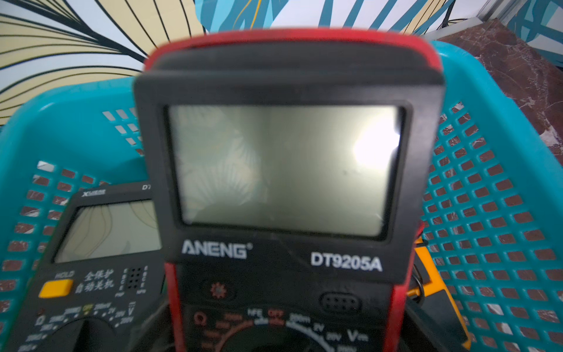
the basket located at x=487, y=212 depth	5.7 in
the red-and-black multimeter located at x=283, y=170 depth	2.2 in
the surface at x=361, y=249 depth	2.2 in
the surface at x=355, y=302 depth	2.4 in
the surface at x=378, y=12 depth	11.2 in
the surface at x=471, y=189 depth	6.0 in
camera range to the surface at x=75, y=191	6.3 in
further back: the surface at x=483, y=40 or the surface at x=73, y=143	the surface at x=483, y=40
